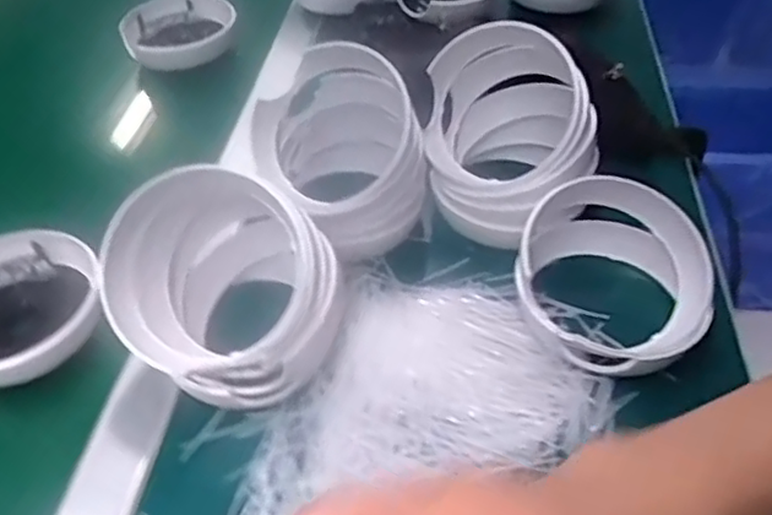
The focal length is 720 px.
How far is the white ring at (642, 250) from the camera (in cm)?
46.5
